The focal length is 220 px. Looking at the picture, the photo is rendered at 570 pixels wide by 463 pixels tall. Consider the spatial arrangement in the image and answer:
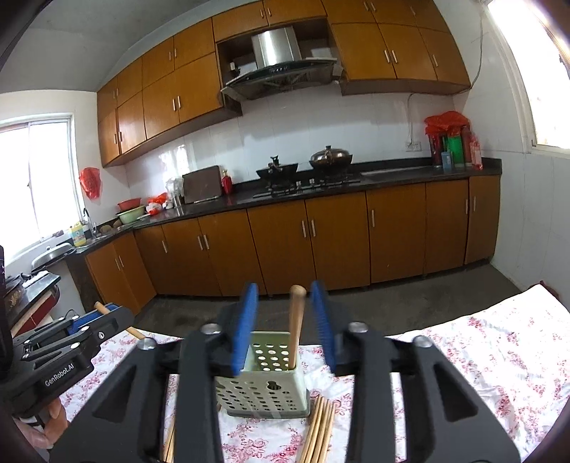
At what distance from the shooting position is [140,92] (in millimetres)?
1436

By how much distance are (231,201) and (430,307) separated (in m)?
1.588

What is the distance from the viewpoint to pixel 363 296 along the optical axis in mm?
1456

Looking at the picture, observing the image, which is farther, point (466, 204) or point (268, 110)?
point (268, 110)

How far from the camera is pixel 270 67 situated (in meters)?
1.182

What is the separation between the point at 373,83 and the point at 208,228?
5.409ft

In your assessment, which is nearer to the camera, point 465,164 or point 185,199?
point 465,164

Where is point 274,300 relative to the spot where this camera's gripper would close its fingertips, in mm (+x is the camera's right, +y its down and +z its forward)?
(-84, 489, 1495)

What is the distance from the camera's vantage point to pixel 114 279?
1380 millimetres

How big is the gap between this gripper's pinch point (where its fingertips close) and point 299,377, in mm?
157

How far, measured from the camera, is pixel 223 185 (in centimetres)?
194.1

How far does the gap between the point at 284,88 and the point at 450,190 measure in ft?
4.937

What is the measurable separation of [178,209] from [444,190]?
2.143 meters

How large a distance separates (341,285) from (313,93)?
1.596 meters

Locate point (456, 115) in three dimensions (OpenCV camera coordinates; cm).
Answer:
(151.4, -102.1, 128.4)

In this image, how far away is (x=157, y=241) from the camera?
164.6cm

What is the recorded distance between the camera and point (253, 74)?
1.228m

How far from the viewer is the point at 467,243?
1231 mm

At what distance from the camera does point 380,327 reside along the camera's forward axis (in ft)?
3.724

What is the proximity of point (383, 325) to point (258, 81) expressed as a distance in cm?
181.5

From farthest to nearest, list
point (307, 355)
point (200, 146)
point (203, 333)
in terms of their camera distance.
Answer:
point (200, 146)
point (307, 355)
point (203, 333)

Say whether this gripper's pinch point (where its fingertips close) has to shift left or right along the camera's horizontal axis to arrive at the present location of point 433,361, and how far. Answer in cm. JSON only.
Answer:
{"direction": "right", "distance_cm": 5.1}

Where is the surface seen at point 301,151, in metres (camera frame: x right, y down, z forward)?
(0.140, -0.688, 1.807)

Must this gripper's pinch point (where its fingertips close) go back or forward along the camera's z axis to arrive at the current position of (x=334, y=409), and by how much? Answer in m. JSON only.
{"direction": "forward", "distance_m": 0.114}

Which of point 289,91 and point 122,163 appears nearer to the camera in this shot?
point 289,91

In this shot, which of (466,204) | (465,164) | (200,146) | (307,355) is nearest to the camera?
(307,355)

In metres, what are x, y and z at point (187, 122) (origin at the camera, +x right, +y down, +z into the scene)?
(-0.797, -0.894, 1.517)
